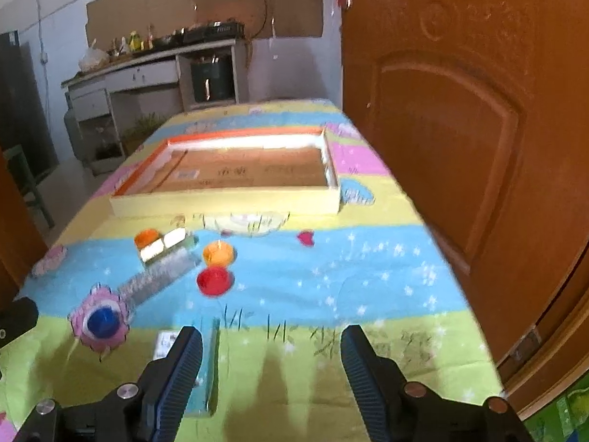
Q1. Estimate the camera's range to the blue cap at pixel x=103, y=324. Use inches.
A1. 9.1 inches

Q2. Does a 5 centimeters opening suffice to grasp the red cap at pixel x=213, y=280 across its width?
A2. Yes

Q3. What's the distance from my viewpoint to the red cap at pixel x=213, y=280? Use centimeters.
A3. 27.0 centimeters

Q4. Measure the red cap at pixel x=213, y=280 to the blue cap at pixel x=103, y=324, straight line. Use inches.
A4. 4.4 inches

